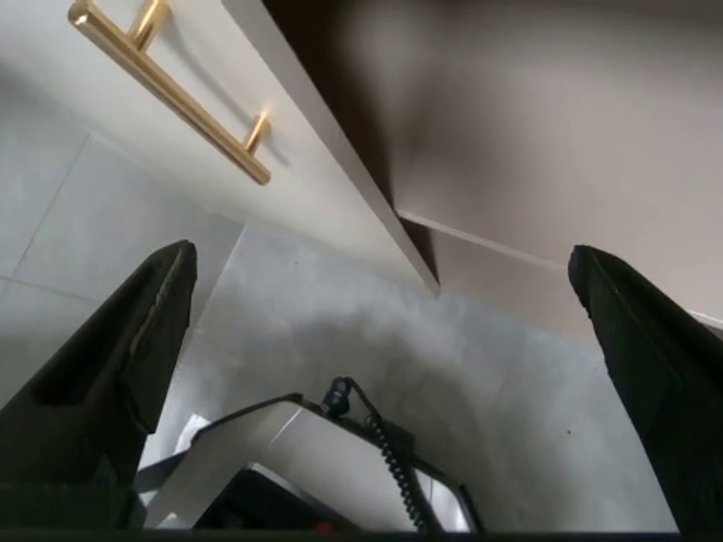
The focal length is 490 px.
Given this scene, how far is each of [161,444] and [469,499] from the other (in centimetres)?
62.5

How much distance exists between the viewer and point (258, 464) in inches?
25.51

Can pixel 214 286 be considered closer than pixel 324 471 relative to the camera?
No

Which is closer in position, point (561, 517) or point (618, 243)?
point (618, 243)

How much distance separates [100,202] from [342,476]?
50.1cm

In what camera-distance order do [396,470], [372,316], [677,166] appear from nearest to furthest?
[677,166] < [396,470] < [372,316]

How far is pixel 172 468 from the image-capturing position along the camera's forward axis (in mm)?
690

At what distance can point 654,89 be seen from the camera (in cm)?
41.6

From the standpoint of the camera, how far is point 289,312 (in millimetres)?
888

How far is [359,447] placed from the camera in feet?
2.042

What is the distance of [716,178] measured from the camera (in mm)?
390

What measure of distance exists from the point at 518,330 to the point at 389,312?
8.35 inches

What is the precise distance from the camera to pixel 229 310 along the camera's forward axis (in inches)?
36.46

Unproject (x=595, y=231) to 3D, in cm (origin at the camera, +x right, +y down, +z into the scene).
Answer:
(19.8, -3.4, 41.9)

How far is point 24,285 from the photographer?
0.642 meters

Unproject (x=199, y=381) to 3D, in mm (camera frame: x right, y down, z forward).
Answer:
(-311, 212, 927)

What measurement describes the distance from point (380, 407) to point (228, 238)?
0.421m

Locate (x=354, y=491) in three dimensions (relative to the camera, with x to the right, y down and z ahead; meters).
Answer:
(-0.009, 0.277, 0.612)

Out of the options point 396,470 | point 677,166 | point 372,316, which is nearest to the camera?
point 677,166

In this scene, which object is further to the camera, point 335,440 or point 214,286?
point 214,286

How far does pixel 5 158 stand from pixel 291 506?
0.550 m

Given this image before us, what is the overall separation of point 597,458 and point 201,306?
721 millimetres

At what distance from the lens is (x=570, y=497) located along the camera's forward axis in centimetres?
70.5
